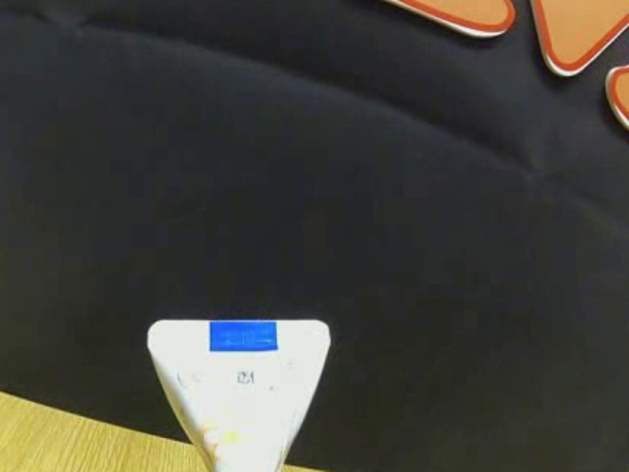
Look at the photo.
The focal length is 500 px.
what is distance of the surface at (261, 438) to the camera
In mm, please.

118 mm

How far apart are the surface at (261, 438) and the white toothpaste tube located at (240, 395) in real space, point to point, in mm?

15 mm

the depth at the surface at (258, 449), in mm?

116 mm

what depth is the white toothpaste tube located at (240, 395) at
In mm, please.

125 mm

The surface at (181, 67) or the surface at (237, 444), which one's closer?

the surface at (237, 444)

